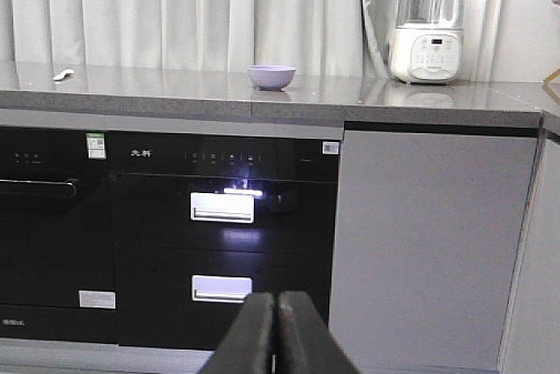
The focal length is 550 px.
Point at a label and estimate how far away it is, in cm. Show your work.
Location: (90, 299)
Endpoints: (79, 300), (114, 300)
Size in pixels = 114 − 79 = 35 px
True size ≈ 9.9 cm
Depth = focal length × true size ÷ size in pixels = 550 × 9.9 ÷ 35 = 155.6 cm
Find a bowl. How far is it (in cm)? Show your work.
Location: (267, 77)
Endpoints: (250, 77), (293, 77)
Size in pixels = 293 − 250 = 43 px
True size ≈ 11.6 cm
Depth = focal length × true size ÷ size in pixels = 550 × 11.6 ÷ 43 = 148.4 cm
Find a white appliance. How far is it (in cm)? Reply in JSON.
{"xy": [427, 36], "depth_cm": 165.5}
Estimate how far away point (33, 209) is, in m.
1.46
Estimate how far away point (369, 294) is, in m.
1.48
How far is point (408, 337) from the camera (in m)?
1.52
